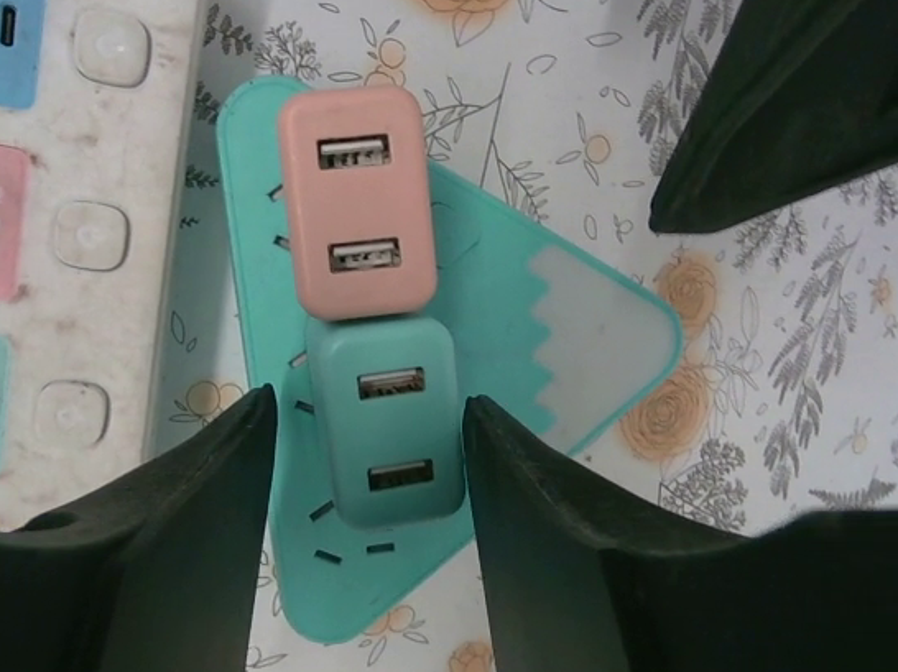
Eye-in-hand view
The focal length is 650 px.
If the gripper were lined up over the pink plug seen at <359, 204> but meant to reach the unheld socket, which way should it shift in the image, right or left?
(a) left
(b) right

(b)

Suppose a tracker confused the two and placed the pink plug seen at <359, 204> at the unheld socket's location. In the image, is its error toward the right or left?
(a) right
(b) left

(a)

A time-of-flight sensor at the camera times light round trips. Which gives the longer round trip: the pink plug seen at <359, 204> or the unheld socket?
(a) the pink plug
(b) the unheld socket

(b)

